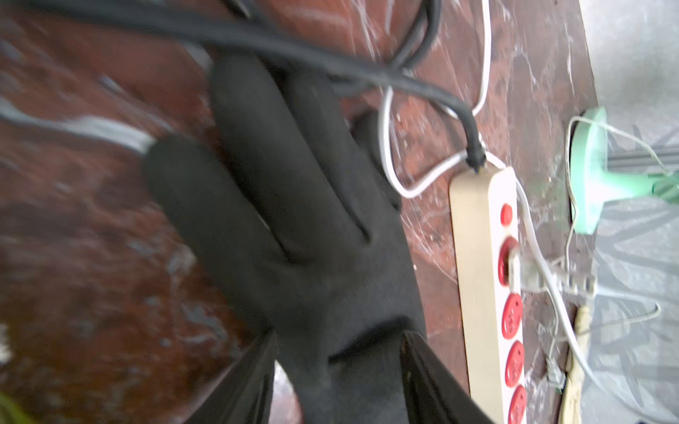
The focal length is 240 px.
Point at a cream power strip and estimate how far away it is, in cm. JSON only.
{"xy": [484, 211], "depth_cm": 16.4}
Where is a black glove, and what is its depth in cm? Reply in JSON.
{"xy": [288, 224], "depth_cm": 9.1}
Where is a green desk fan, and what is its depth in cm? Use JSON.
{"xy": [599, 186], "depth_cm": 41.8}
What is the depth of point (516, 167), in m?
0.26
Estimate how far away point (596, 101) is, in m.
0.48
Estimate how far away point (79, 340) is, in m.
0.07
